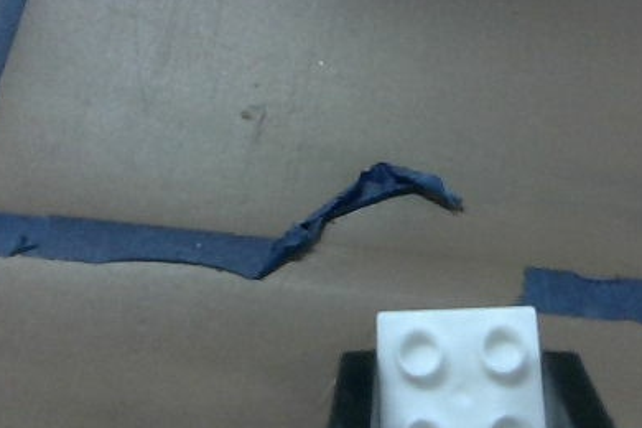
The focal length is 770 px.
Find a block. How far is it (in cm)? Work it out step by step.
Location: (460, 379)
Edges: (378, 400), (543, 393)
Apparent size = √((543 − 378)² + (400 − 393)²) = 165 px
True size ≈ 3.1 cm
Distance = focal length × true size / apparent size = 770 × 3.1 / 165 = 14.5 cm
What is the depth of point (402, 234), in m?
0.177
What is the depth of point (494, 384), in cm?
14.5
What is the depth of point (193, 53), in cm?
19.2
